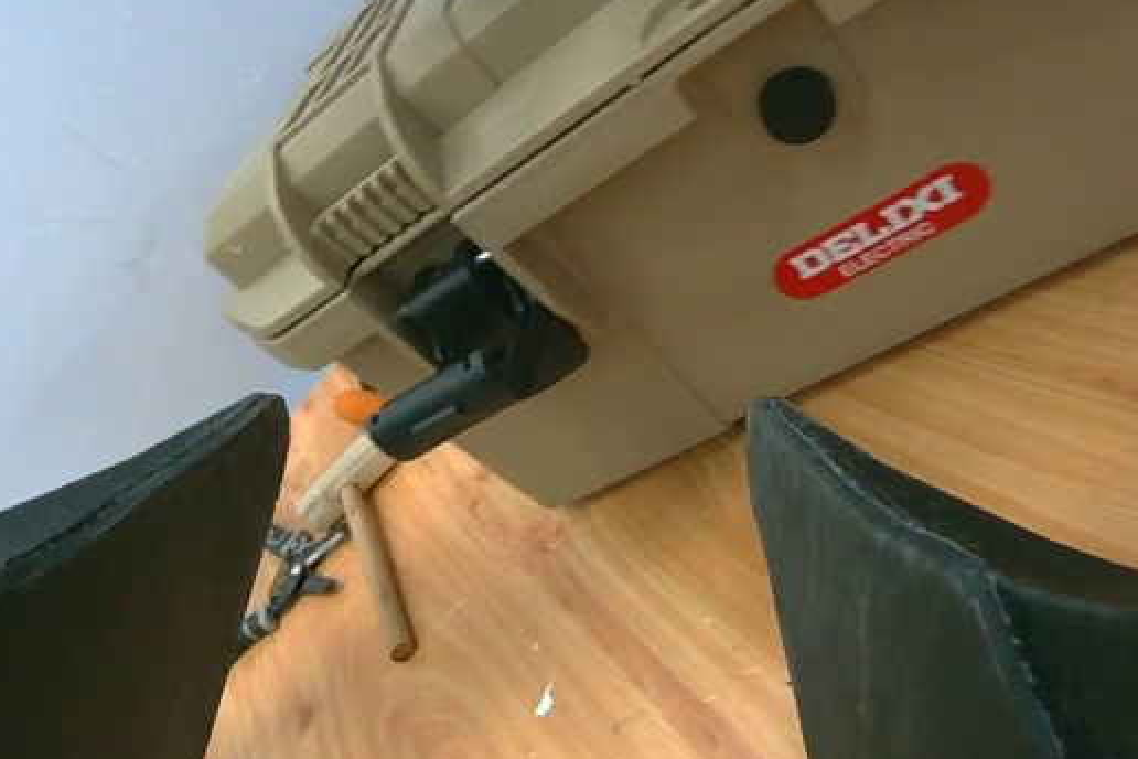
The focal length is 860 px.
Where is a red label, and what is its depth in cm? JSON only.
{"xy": [949, 195], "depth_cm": 28.9}
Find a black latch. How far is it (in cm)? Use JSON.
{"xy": [499, 349], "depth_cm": 27.1}
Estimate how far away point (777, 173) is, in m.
0.285
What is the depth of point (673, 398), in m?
0.360
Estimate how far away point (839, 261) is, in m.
0.310
